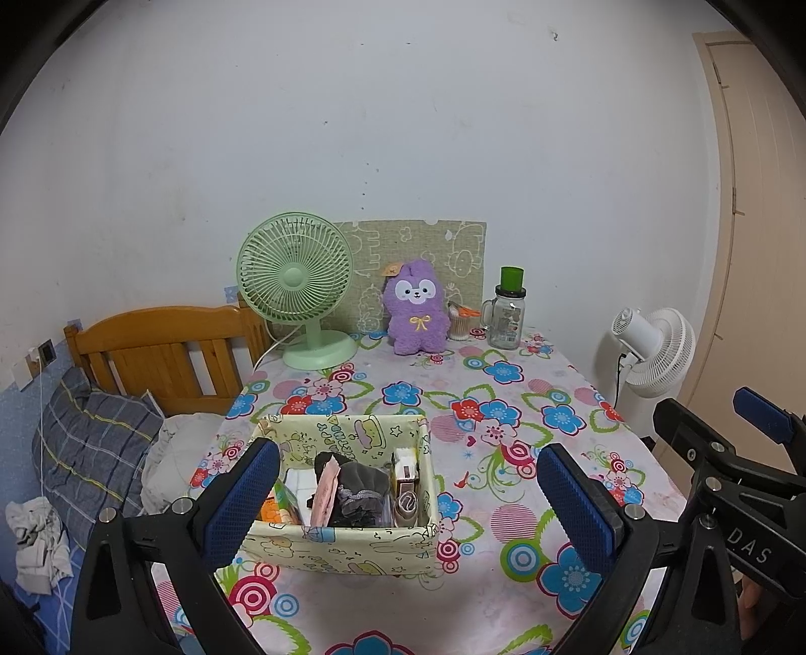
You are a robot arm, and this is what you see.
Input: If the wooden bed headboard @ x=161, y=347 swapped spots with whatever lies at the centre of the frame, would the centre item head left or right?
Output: Left.
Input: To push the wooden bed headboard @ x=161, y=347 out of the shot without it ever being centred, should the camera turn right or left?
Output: Right.
